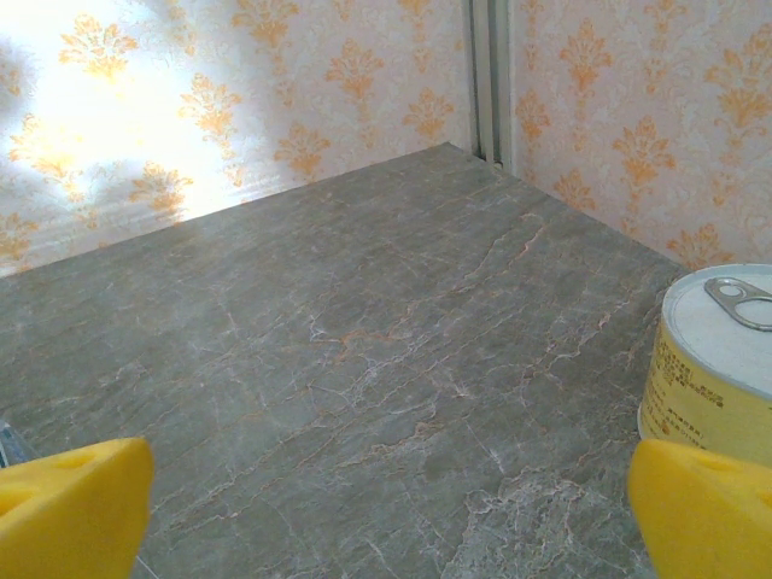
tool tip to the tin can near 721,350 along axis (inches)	2.4
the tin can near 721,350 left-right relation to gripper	right
